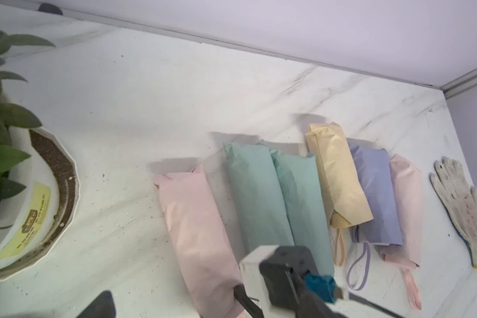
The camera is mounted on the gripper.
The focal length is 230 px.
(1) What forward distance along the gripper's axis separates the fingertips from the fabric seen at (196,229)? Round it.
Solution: The fabric seen at (196,229) lies ahead of the gripper tips, along the gripper axis, by 15 centimetres.
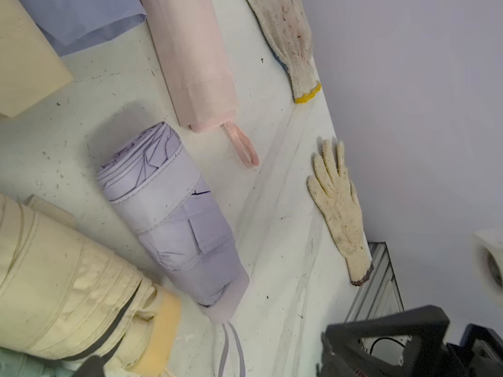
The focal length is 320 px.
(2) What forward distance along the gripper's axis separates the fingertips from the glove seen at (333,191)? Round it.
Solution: The glove seen at (333,191) lies ahead of the gripper tips, along the gripper axis, by 37 centimetres.
